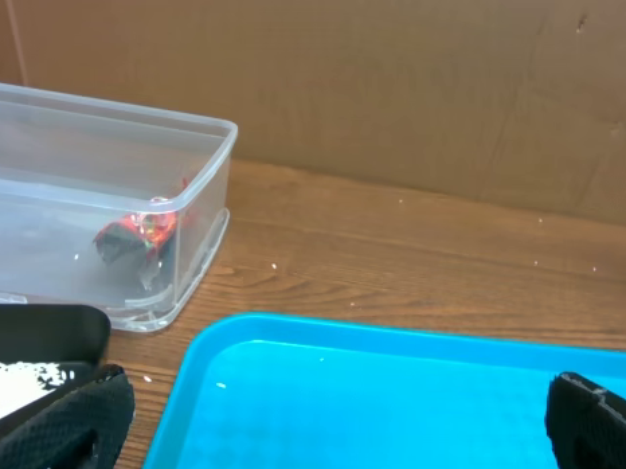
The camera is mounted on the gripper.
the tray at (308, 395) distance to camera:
291 millimeters
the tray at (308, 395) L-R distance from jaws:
22 millimeters to the left
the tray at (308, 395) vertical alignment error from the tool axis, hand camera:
152 millimeters down
